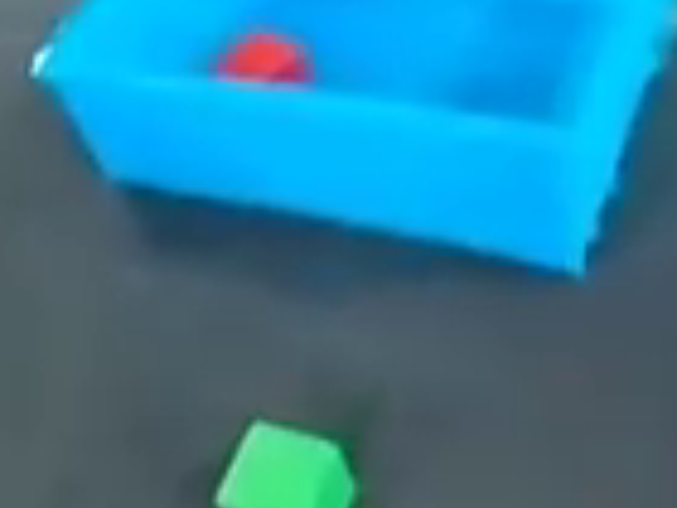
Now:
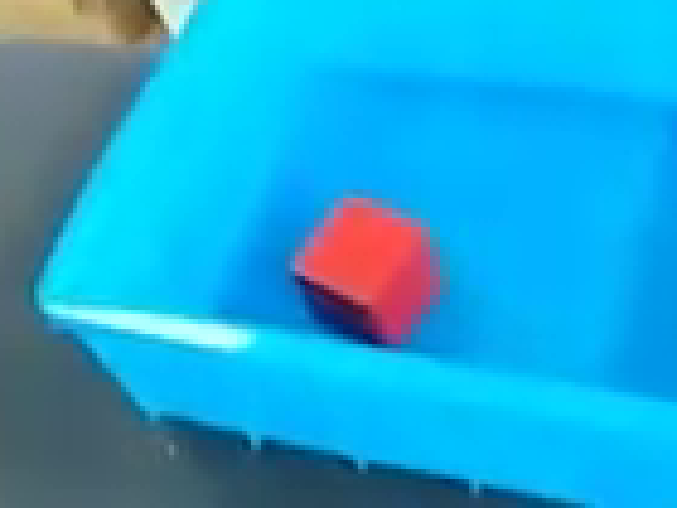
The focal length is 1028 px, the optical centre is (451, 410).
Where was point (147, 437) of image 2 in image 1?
[105, 194]
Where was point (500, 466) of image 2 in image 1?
[334, 191]
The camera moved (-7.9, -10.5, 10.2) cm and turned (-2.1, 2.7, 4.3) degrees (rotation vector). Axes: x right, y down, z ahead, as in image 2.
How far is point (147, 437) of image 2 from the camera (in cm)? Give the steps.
In image 1: (105, 194)
Lens distortion: too large to triangulate
Depth by eye ≈ 30.6 cm
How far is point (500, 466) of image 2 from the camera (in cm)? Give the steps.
In image 1: (334, 191)
Lens distortion: small
With the camera's turn undone = (334, 191) rotated by (2.1, -2.7, -4.3) degrees = (266, 161)
Parallax in y = 161 − 466 = -305 px
Pixels from centre = 161 − 410 = -249 px
Depth = (focal length × move down − pixels from centre × move ahead) ÷ parallax = (1028 × (-10.5) − (-249) × 10.2) ÷ (-305) = (-10794 − (-2539.8)) ÷ (-305) = -8254.2 ÷ (-305) = 27.1 cm
